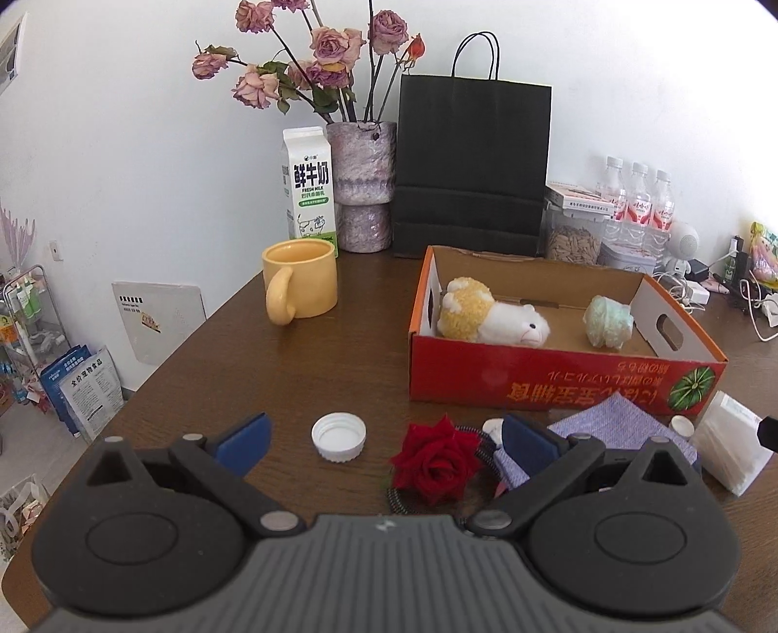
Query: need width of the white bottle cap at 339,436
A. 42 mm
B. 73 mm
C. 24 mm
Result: A. 42 mm
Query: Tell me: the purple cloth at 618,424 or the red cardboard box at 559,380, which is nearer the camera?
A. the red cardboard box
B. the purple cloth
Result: B. the purple cloth
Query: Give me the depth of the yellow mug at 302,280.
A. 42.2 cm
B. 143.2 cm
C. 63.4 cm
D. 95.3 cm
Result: A. 42.2 cm
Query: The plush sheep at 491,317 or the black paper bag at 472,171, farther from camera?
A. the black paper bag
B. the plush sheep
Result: A. the black paper bag
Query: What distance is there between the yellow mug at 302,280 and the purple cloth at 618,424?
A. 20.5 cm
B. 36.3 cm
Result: B. 36.3 cm
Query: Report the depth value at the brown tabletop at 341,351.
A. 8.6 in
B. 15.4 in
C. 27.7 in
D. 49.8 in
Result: B. 15.4 in
